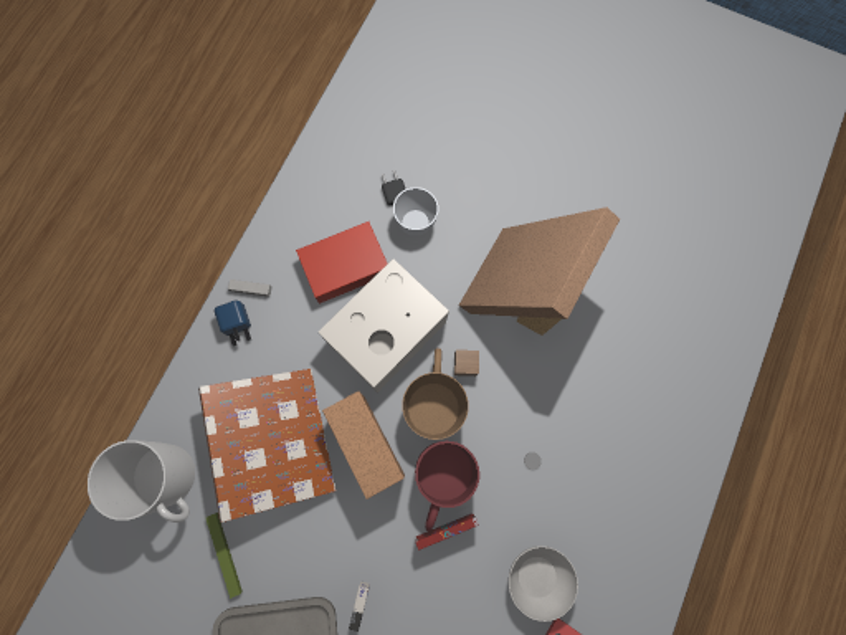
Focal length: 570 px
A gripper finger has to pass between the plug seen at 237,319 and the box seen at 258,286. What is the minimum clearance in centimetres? approximately 1.8 cm
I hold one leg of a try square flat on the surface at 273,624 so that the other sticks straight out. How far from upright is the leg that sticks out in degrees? approximately 0 deg
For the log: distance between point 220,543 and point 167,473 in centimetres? approximately 14.1 cm
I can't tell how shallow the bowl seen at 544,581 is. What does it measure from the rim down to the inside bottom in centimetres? approximately 3.6 cm
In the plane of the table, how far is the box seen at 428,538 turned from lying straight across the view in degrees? approximately 21 deg
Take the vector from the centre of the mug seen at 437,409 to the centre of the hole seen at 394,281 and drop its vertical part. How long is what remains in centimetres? approximately 18.1 cm
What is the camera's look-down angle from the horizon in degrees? approximately 77 deg
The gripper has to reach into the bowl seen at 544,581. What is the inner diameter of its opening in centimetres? approximately 8.9 cm
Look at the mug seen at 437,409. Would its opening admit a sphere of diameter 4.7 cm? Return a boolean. true
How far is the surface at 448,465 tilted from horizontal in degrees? approximately 0 deg
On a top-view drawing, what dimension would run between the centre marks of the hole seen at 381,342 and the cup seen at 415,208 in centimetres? approximately 20.9 cm
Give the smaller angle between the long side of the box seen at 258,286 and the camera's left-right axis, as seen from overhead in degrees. approximately 8 deg
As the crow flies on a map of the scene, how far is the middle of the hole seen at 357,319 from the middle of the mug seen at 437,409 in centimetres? approximately 15.8 cm
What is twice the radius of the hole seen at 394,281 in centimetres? approximately 2.4 cm
